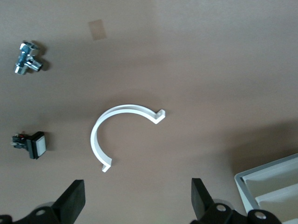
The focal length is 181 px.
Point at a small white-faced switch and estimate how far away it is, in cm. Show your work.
Position in the image: (32, 144)
Edge pixels: (14, 147), (45, 144)
Apparent size = √((45 - 14)² + (147 - 144)²) = 31 px
Physical size ≈ 6.2 cm
Distance from the camera = focal length × physical size / apparent size = 181 × 6.2 / 31 = 36.2 cm
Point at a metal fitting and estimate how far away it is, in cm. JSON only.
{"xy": [27, 58], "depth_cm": 30.1}
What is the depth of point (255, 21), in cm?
31.2
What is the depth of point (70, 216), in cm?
12.3
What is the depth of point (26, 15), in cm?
28.8
